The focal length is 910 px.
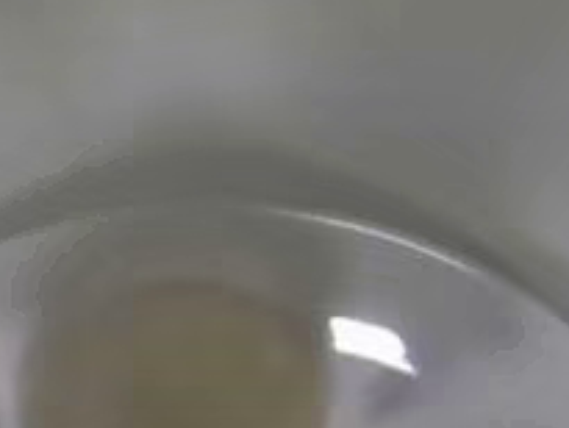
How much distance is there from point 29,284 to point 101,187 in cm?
4.2

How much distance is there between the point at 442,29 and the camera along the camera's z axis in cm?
30.1

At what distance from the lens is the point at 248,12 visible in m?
0.29

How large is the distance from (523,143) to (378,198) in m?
0.05

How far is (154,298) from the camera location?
0.25 metres

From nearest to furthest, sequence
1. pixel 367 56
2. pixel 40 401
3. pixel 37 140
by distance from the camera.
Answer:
pixel 40 401 → pixel 37 140 → pixel 367 56

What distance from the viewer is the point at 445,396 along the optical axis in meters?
0.27

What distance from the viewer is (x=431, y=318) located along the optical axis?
0.27m

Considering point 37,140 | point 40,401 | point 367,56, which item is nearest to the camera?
point 40,401

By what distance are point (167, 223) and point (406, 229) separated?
79 millimetres

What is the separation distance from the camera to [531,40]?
30.7cm

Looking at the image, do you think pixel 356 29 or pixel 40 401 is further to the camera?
pixel 356 29

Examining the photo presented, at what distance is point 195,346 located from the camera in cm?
25.5

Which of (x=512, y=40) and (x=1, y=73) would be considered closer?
(x=1, y=73)

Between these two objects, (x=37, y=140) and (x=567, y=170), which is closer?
(x=37, y=140)

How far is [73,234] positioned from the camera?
0.793ft

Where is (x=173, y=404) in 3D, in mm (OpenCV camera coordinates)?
(-32, 54, 253)

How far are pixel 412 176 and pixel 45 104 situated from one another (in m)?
0.11

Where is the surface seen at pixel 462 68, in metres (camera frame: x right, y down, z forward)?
(0.054, -0.045, 0.300)

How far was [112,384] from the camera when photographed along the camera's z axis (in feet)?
0.81

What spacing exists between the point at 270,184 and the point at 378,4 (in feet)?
0.22

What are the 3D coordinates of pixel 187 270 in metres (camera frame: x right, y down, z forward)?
(-0.028, 0.016, 0.252)
